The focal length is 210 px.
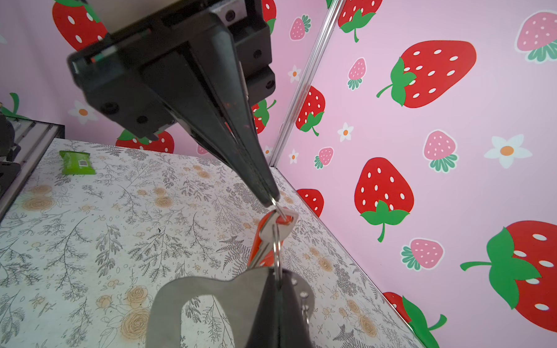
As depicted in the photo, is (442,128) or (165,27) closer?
(165,27)

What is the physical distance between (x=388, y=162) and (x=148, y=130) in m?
0.615

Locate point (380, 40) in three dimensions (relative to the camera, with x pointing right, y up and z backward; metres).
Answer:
(0.322, 0.392, -0.644)

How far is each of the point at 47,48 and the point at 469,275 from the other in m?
1.088

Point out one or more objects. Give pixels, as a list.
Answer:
- keyring (265, 241)

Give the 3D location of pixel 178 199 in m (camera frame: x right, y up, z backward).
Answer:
(-0.256, -0.060, -0.534)

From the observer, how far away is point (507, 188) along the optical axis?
409 millimetres

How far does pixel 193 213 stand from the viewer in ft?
1.683

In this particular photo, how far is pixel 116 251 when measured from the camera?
0.363 meters

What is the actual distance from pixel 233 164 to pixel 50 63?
2.424ft

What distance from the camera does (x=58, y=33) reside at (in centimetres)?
49.9

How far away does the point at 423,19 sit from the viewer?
0.555 metres

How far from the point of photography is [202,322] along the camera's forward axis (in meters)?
0.328

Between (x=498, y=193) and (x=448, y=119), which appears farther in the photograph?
(x=448, y=119)

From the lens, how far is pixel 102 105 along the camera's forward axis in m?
0.099

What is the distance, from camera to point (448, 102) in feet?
1.628

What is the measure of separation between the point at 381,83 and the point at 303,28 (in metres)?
0.362

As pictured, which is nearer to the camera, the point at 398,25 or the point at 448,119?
the point at 448,119
